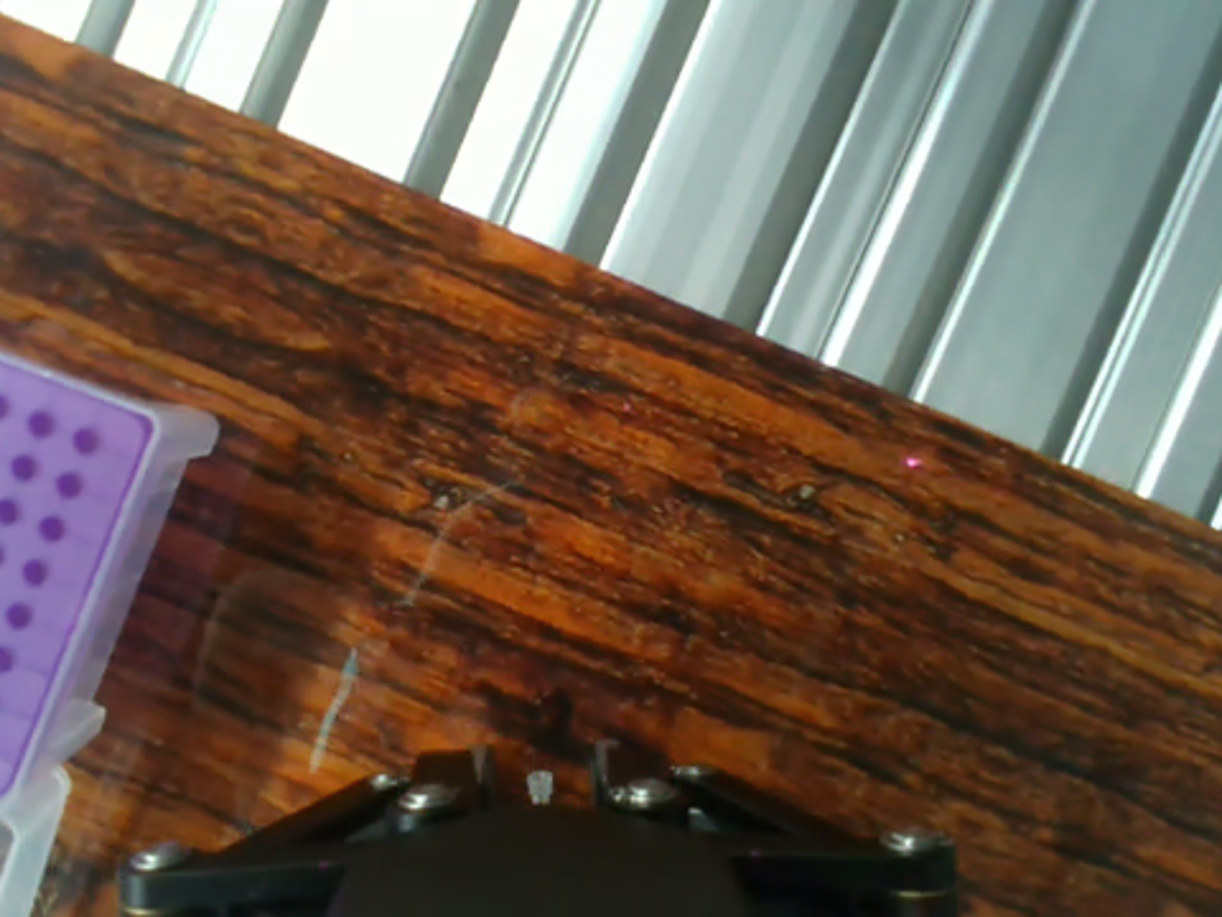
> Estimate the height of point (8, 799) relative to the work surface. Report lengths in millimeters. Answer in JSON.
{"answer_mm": 44}
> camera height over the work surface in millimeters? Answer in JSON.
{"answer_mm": 266}
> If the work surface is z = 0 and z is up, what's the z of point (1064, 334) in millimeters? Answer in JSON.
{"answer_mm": 0}
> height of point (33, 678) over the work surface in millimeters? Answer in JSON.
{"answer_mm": 45}
